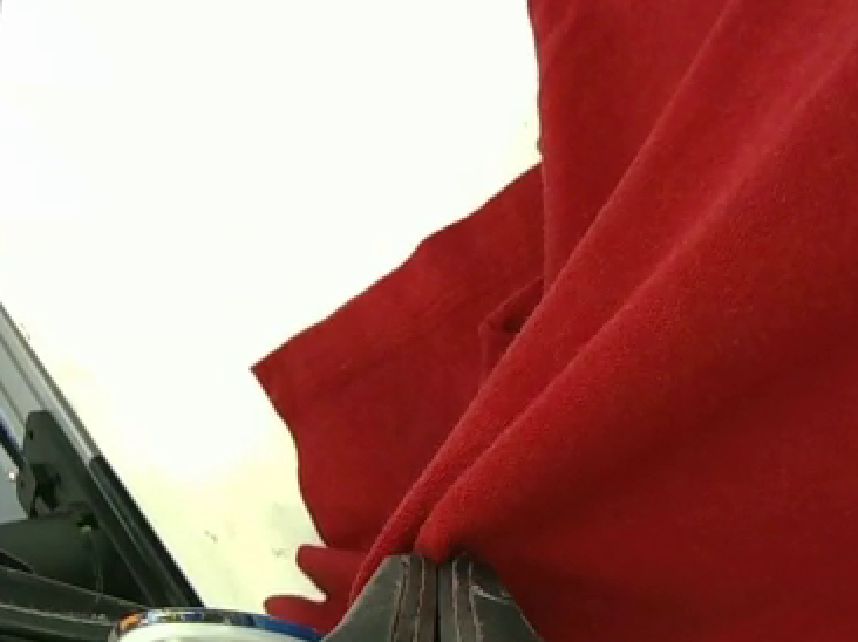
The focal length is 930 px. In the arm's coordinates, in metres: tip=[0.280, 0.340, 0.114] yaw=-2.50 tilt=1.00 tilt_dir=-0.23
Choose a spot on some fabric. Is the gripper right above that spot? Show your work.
Fabric: at (800, 390)
Where the gripper would land: (744, 446)
Gap right in the image ≈ 0.037 m
Gap up in the image ≈ 0.023 m
Image right, in the arm's axes = (cos(yaw), sin(yaw)) = (cos(-2.50), sin(-2.50)) = (-0.801, -0.598)
Image up, in the arm's axes = (-sin(yaw), cos(yaw)) = (0.598, -0.801)
Move = gap right × image right + gap up × image up = 0.037 × (-0.801, -0.598) + 0.023 × (0.598, -0.801) = (-0.016, -0.041) m
New position = tip + move = (0.280, 0.340) + (-0.016, -0.041) = (0.264, 0.299) m
Distance to move = √((-0.016)² + (-0.041)²) = 0.044 m
Lined up (within 0.02 m)? 0.044 ≥ 0.02, so no
